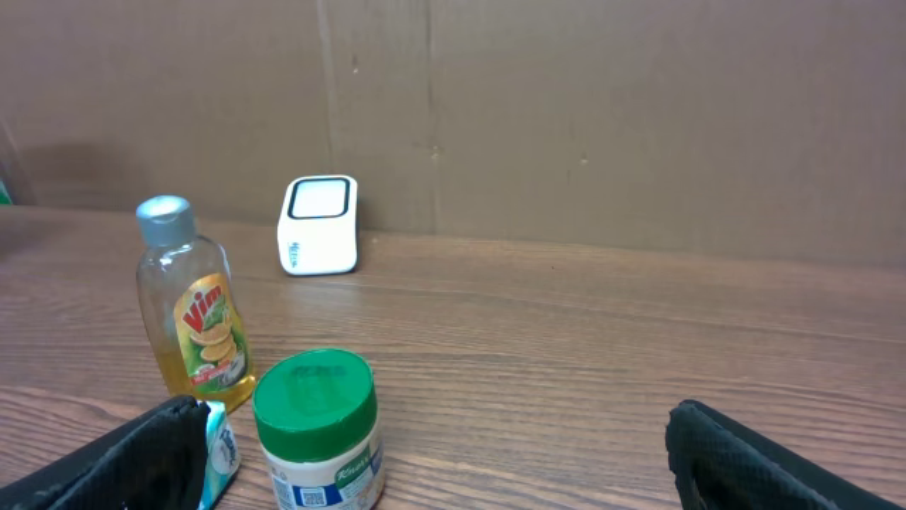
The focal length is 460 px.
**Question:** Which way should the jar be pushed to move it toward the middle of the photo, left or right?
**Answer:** right

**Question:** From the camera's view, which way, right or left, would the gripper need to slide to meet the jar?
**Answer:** left

